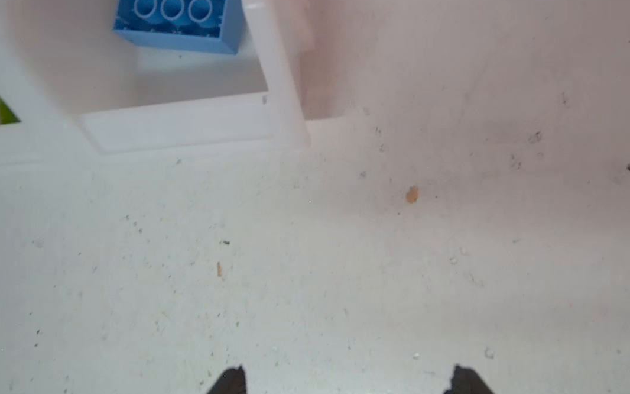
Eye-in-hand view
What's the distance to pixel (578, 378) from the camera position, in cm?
Looks like 17.6 centimetres.
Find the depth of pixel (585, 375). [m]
Somewhere near 0.175 metres.
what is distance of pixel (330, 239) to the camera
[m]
0.207 metres, roughly.
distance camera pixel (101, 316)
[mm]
About 242 millimetres from the camera.
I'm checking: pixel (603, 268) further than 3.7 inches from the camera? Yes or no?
yes
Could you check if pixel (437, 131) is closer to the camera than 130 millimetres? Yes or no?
no
